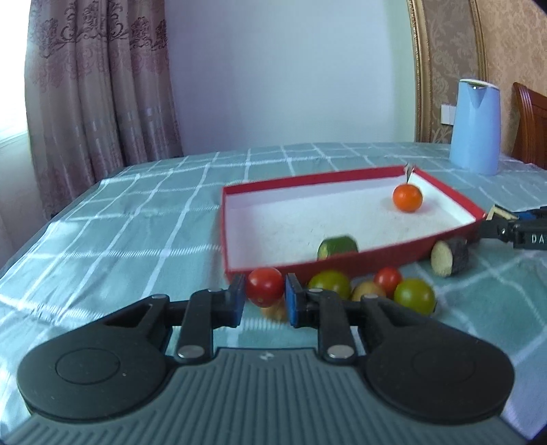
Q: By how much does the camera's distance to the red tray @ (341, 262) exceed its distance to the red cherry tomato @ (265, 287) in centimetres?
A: Around 6.7 cm
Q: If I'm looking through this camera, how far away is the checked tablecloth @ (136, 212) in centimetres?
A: Around 40.0 cm
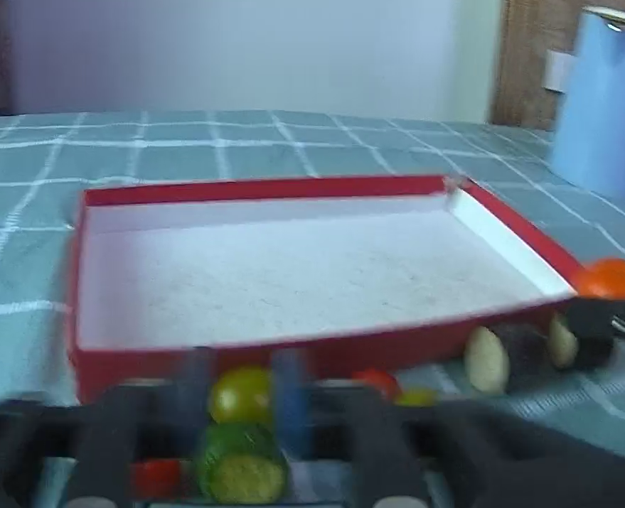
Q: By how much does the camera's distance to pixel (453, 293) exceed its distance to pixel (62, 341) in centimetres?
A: Around 9.7 cm
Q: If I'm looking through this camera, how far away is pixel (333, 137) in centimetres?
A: Around 69.3 cm
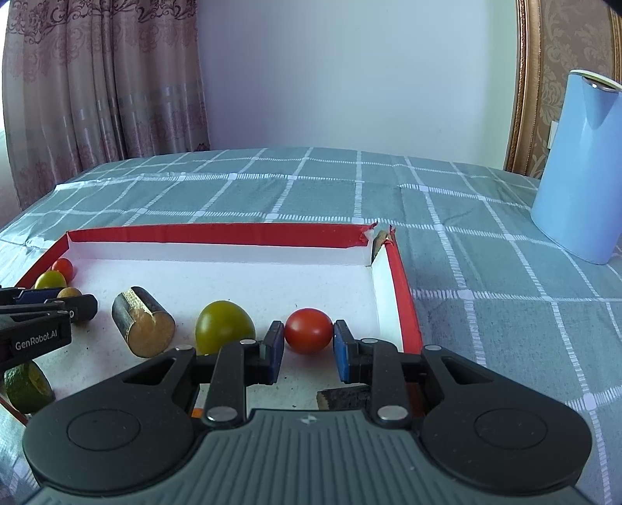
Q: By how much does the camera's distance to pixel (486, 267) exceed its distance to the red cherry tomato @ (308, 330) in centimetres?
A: Around 10.3 cm
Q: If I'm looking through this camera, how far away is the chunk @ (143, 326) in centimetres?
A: Around 15.0 cm
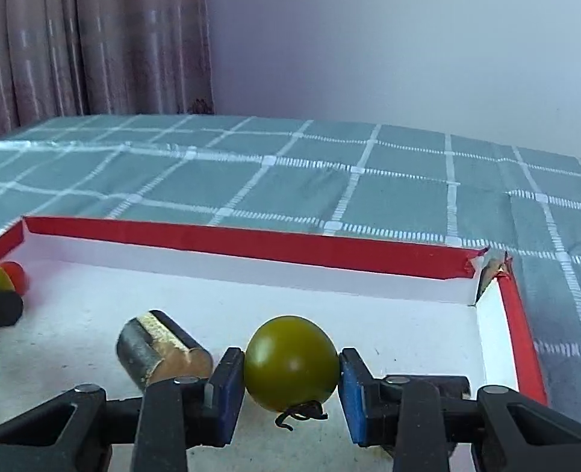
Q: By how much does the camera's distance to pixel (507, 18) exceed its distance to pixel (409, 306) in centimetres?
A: Around 59.2 cm
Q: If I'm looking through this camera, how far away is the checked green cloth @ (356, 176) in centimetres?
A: Around 43.5 cm
